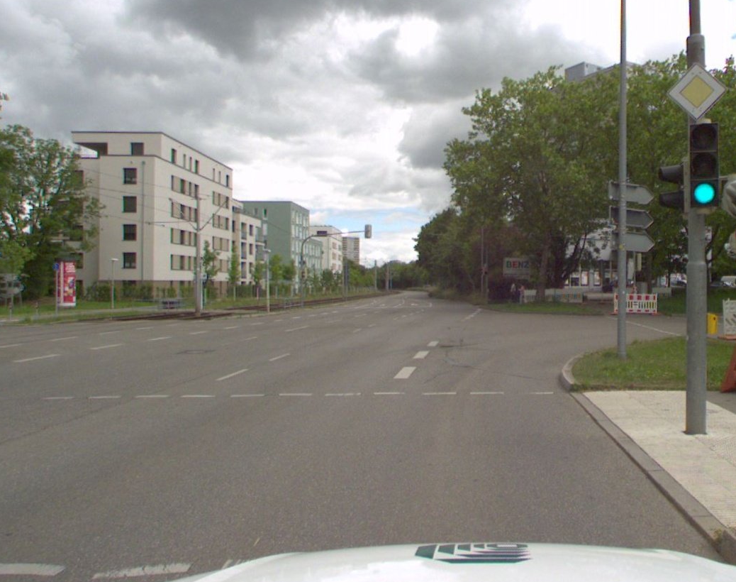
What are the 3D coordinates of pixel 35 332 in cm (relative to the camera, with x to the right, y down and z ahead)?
(-1303, 162, 2965)

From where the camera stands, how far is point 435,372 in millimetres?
12101

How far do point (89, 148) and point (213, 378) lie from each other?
245 ft

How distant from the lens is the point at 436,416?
8219 mm

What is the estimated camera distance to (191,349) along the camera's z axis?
18.8 meters

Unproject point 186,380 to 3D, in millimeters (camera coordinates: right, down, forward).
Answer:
(-2990, 1501, 12271)

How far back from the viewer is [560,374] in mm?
11311

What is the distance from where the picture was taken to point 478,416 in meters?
8.02

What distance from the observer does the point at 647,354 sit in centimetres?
1299

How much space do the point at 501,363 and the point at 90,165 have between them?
72.0 metres

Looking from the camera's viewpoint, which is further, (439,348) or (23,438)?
(439,348)

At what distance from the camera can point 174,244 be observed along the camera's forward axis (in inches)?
3146

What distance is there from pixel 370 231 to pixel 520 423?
45666 millimetres

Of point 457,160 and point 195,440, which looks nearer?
point 195,440

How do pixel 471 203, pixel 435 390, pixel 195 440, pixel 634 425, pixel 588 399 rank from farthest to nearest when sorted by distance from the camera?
pixel 471 203 > pixel 435 390 > pixel 588 399 > pixel 195 440 > pixel 634 425

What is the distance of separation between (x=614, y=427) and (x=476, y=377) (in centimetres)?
470

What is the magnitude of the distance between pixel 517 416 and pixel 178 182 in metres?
77.6

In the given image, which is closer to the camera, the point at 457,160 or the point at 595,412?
the point at 595,412

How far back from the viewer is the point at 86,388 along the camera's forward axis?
1175cm

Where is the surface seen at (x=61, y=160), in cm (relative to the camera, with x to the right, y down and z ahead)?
(-2697, -1159, 6608)

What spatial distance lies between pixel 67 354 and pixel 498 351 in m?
10.7

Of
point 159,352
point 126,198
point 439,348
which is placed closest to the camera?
point 439,348

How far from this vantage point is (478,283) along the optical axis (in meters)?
60.2
